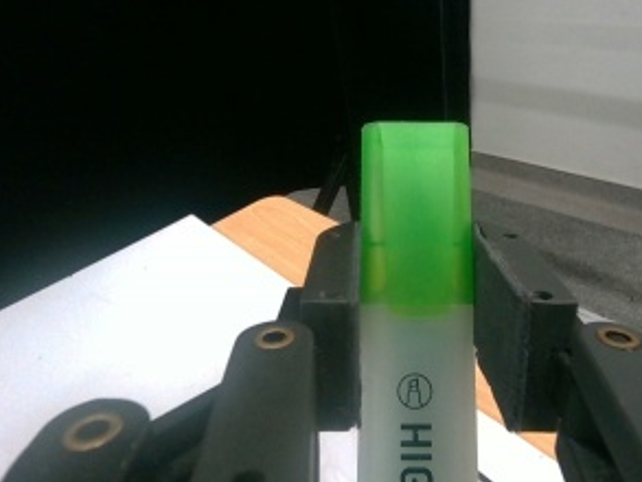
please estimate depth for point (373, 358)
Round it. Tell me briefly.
Around 0.09m.

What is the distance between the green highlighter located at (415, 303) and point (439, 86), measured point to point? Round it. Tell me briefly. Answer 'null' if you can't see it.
~1.23m

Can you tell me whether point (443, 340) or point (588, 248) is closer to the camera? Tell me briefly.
Pretty sure it's point (443, 340).

